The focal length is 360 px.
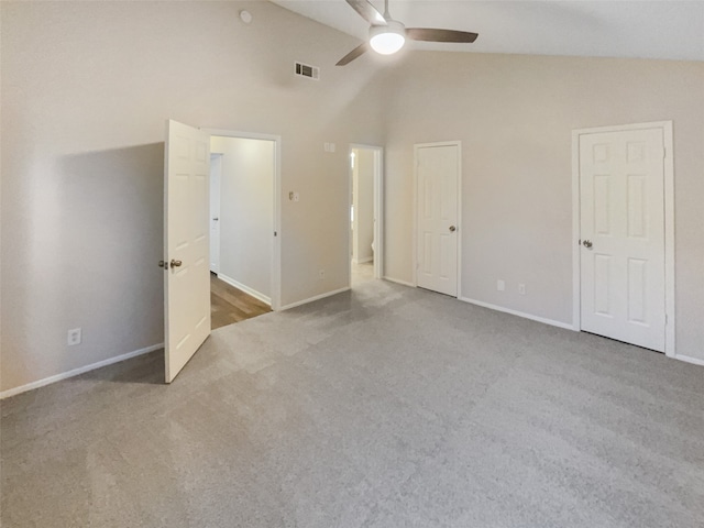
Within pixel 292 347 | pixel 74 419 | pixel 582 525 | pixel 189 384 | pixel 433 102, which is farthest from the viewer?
pixel 433 102

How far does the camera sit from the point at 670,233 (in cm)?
306

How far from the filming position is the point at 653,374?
2.84 meters

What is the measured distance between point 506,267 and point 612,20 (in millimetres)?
2588

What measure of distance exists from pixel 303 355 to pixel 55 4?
3223 millimetres

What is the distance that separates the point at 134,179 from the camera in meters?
3.05

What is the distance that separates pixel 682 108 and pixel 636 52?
0.60 metres

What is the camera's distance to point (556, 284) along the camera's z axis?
3873 millimetres

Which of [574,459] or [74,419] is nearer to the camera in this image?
[574,459]

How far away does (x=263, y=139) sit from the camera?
13.0 feet

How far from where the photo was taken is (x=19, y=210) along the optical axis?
2502 mm

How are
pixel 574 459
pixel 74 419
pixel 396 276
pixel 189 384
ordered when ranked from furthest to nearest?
pixel 396 276 → pixel 189 384 → pixel 74 419 → pixel 574 459

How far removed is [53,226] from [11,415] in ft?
4.33

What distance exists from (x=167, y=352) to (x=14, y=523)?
1.21 meters

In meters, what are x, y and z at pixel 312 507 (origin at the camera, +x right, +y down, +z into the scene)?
(-0.18, 1.13, 1.64)

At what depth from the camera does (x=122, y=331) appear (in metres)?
3.12

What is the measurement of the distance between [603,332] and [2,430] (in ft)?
16.0

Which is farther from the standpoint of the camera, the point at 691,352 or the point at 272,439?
the point at 691,352

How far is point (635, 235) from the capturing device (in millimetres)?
3270

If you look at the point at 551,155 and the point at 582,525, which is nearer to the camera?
the point at 582,525

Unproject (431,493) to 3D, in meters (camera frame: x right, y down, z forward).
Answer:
(0.39, 1.11, 1.72)

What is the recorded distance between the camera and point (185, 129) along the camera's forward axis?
286cm

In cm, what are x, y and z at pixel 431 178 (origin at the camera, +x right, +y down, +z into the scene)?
(113, -121, 502)
